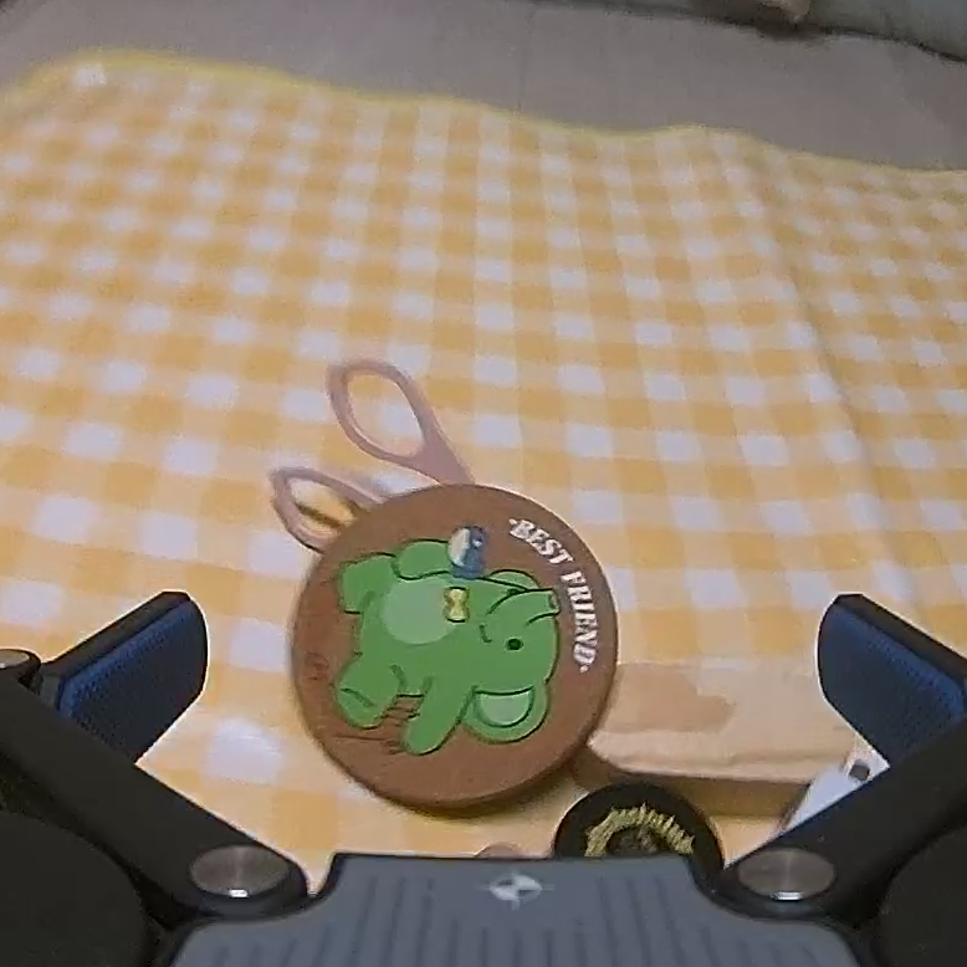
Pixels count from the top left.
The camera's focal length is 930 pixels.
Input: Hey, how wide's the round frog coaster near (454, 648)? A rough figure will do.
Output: 96 millimetres
